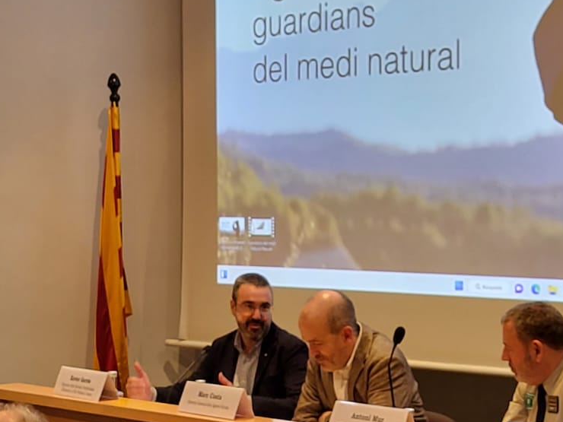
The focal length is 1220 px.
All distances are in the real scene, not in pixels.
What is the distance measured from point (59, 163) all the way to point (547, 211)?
294cm

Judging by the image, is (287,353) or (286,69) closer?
(287,353)

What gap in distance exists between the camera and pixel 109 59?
689 centimetres

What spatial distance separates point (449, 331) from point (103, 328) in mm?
2089

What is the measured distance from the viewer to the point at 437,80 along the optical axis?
549cm

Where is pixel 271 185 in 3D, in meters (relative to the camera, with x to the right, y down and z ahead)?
(-0.05, -0.13, 6.29)

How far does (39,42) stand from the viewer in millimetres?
6805

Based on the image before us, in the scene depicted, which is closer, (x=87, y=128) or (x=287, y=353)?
(x=287, y=353)

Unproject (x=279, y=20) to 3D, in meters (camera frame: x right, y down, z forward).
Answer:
(-0.01, -0.96, 6.18)

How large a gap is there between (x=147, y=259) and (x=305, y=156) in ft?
4.28

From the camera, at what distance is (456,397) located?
5.77 meters

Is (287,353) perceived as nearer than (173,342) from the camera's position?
Yes

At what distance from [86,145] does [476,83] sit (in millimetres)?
2490

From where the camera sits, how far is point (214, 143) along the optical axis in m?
6.61

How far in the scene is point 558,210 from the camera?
5050 millimetres

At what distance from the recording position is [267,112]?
20.6 feet

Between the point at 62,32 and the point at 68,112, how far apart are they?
0.45m

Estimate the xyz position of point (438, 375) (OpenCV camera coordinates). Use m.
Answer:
(0.75, 0.78, 5.79)

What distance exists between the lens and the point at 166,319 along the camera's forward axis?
22.8 ft

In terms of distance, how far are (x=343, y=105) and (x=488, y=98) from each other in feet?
2.78

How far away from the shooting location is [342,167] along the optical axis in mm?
5921
